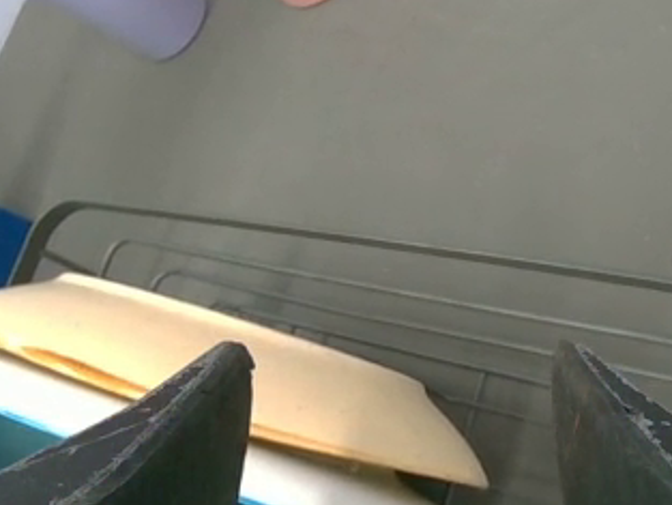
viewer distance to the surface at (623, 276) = 13.6 inches
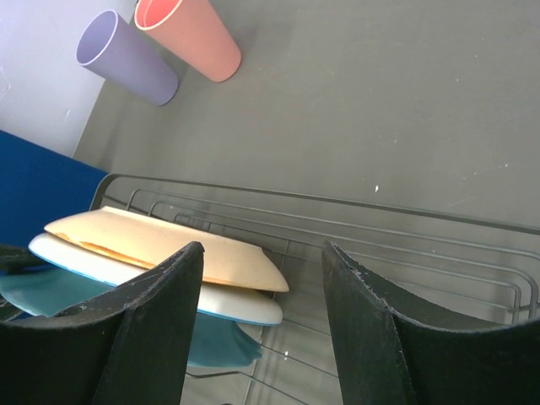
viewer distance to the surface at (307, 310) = 12.7 inches
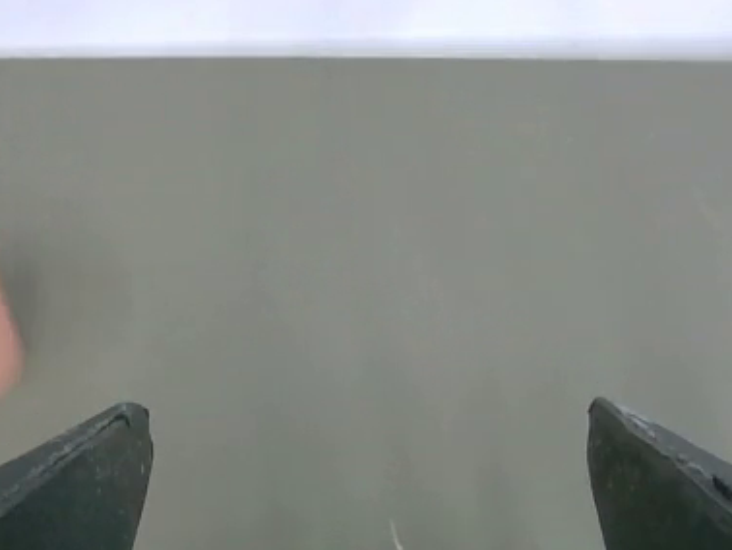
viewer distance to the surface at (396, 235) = 23.1 inches
